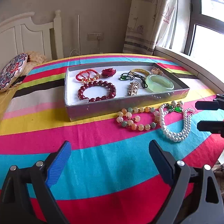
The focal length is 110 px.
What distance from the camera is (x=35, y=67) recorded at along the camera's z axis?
36.4cm

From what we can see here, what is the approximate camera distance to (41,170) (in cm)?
5.8

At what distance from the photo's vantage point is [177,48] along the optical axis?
728mm

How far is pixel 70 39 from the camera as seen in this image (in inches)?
32.96

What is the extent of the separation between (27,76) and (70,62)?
0.186m

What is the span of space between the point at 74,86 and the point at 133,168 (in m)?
0.207

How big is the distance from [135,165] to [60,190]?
0.097 m

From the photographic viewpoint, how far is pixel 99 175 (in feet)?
0.353

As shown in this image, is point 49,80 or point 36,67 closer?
point 49,80

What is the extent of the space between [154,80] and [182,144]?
192 mm

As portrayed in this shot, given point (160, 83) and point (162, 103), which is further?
point (160, 83)

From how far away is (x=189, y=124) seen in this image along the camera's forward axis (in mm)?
164

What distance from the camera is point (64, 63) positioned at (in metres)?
0.374

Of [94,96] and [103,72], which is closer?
[94,96]

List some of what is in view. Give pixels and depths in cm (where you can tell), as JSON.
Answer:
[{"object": "grey tray", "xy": [128, 103], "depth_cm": 17.6}, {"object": "dark red bead bracelet", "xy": [97, 91]}, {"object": "red rose", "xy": [109, 72], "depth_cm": 25.8}, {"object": "window", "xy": [214, 34]}, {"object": "striped bed cover", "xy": [93, 165], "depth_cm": 11.6}, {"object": "pastel bead strand", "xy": [135, 119]}]

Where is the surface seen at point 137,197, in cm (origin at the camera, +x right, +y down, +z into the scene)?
(3.0, 9.6, 8.9)

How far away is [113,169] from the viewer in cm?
11.5

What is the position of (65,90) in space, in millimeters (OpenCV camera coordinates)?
(-81, -37, 168)
